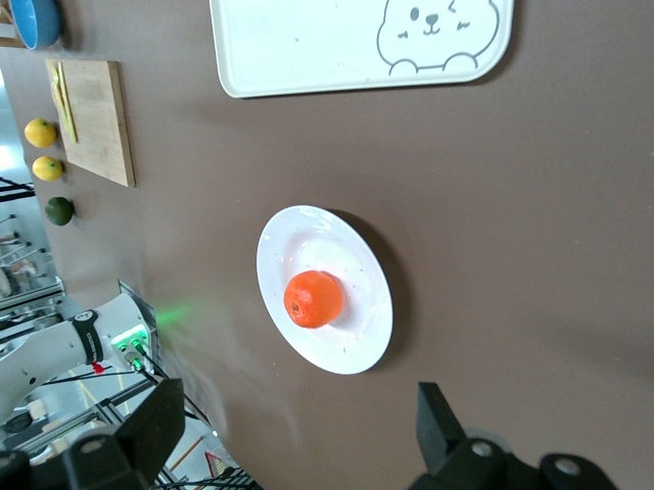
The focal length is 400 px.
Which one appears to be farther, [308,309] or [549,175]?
[308,309]

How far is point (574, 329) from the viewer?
0.343m

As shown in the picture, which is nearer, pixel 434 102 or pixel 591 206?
pixel 591 206

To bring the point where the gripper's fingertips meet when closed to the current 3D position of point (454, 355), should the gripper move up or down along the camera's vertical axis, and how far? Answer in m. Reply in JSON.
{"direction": "down", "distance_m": 0.060}

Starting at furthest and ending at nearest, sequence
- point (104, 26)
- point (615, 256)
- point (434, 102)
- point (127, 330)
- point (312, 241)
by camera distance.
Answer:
point (127, 330) → point (104, 26) → point (312, 241) → point (434, 102) → point (615, 256)

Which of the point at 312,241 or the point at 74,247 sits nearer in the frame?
the point at 312,241

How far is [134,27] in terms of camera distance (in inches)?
26.18

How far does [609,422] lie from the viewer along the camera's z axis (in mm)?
345

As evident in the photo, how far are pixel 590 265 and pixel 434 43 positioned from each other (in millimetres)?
233

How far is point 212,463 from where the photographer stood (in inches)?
38.16

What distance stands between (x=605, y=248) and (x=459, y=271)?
0.417 ft

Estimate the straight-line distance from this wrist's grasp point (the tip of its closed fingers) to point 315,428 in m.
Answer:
0.538

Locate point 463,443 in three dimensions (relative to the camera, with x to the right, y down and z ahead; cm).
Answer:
(3.7, 5.5, 11.0)

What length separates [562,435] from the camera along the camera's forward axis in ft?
1.234

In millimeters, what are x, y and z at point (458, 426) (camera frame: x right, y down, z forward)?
(39, 54, 118)

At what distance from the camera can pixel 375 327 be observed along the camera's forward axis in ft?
1.541

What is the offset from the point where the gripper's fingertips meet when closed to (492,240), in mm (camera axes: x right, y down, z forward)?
(163, -66, 206)

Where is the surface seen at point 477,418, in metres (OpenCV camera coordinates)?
(0.164, 0.190, 0.434)

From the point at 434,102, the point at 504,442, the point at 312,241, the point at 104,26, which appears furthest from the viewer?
the point at 104,26

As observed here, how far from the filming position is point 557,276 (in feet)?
1.117

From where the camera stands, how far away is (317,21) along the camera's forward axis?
0.425m

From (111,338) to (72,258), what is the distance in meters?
0.522

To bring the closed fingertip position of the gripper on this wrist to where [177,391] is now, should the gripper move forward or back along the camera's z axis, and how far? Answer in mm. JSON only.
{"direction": "back", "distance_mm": 22}

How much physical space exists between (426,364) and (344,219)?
0.196 m

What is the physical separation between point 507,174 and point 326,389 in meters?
0.410

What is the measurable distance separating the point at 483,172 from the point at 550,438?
0.270 metres

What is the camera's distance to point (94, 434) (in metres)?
0.108
